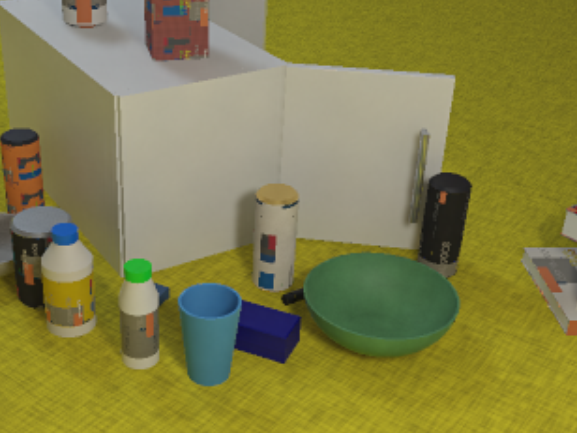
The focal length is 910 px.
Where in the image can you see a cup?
(208, 332)

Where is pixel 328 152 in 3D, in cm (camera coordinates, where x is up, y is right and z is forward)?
(8.5, 5.2, 121.4)

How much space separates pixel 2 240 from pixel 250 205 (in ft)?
1.116

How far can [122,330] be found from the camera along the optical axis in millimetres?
996

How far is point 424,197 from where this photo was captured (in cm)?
123.2

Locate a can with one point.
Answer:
(444, 222)

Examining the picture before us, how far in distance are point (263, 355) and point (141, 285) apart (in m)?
0.171

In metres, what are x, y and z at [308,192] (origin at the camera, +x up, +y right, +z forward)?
(0.033, 0.026, 1.245)

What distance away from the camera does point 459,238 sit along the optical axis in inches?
46.87

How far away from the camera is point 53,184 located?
4.342 ft

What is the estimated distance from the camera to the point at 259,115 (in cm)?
117.4

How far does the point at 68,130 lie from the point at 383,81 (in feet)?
1.387

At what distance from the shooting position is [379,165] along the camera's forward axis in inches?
47.88

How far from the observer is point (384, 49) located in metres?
2.017

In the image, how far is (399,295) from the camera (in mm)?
1144
